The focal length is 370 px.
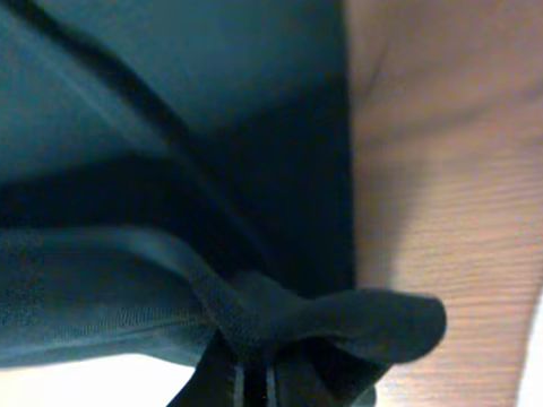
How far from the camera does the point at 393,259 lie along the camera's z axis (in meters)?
0.189

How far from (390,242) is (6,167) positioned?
21.0 centimetres

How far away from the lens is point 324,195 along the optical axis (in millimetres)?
182

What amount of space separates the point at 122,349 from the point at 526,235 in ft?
0.713

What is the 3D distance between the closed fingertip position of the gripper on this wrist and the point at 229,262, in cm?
9.2

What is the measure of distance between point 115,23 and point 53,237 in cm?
11.7

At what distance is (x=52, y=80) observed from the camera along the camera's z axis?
7.29 inches

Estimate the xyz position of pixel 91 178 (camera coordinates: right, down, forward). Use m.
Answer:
(-0.096, -0.014, 0.191)

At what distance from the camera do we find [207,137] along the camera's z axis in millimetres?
183

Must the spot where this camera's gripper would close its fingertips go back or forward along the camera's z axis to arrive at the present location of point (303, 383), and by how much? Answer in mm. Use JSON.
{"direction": "back", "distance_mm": 34}

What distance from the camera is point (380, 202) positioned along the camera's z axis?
186 millimetres

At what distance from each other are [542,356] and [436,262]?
0.209 ft

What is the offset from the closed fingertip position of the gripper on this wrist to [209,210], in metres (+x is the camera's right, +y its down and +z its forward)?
(-0.027, -0.031, 0.090)

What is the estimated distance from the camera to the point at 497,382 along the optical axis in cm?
19.2

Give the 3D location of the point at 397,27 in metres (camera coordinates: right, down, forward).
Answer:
(0.059, -0.083, 0.173)

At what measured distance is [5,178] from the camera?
0.645 feet

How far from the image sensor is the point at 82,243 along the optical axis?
0.621ft

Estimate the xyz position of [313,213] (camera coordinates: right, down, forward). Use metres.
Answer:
(0.021, 0.005, 0.183)

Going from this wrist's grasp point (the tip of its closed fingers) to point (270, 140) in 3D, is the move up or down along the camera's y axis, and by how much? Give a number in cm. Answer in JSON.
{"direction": "up", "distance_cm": 6.5}

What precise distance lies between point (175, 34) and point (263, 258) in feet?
0.387

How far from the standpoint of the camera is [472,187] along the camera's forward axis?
18.0 cm

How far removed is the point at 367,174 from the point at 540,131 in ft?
0.263
